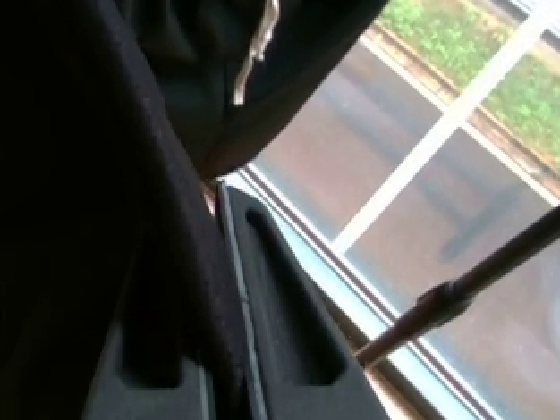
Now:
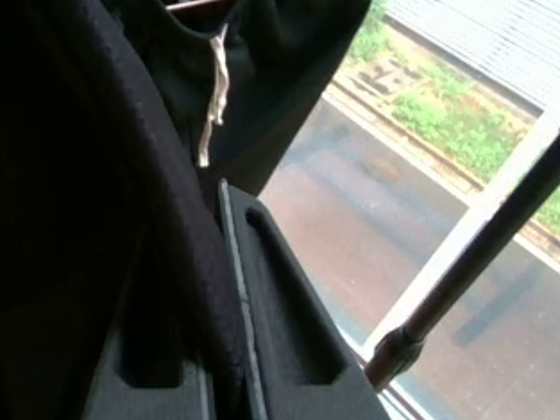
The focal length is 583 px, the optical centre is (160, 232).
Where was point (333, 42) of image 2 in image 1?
out of view
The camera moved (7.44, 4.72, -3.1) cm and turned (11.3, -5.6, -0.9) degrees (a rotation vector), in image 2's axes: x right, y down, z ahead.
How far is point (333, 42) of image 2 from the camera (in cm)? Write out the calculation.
Match in image 1: out of view, so can't triangulate
Depth: about 46.3 cm
